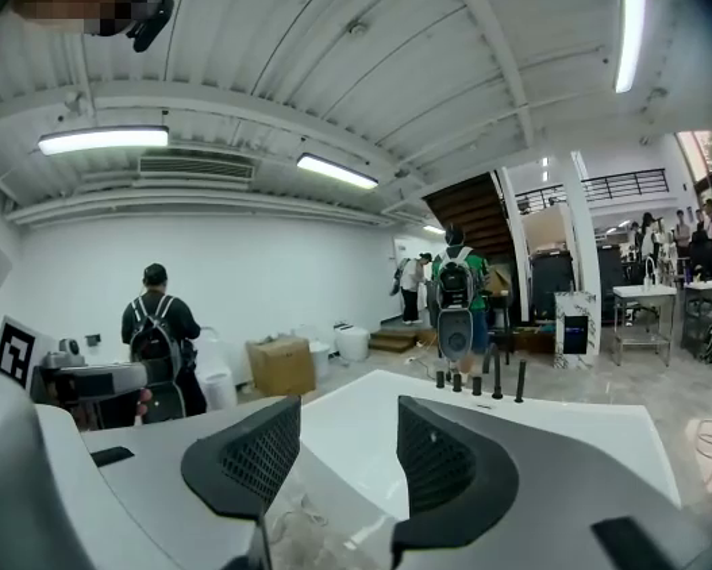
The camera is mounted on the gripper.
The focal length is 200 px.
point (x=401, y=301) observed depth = 5.22 m
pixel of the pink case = pink case not found
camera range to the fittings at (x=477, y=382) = 0.85 m
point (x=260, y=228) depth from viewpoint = 2.92 m
